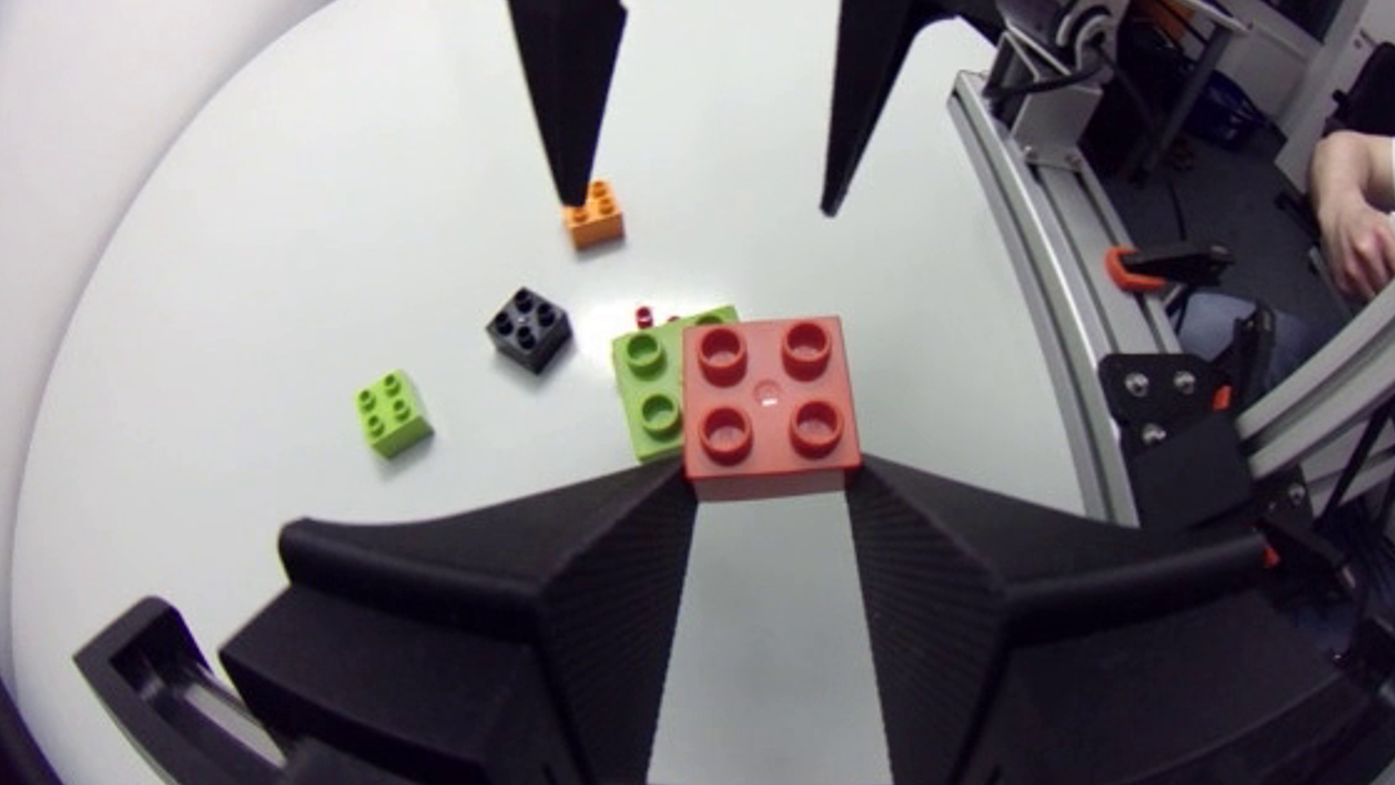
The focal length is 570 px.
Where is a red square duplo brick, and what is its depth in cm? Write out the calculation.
Position in the image: (770, 412)
Edge pixels: (763, 321), (775, 495)
Size in pixels = √((775 − 763)² + (495 − 321)²) = 174 px
Physical size ≈ 3.6 cm
Depth = focal length × physical size / size in pixels = 570 × 3.6 / 174 = 11.8 cm
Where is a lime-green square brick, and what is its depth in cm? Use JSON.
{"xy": [392, 419], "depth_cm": 22.2}
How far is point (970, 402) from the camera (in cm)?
28.2
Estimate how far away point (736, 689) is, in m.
0.19
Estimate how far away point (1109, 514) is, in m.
0.23
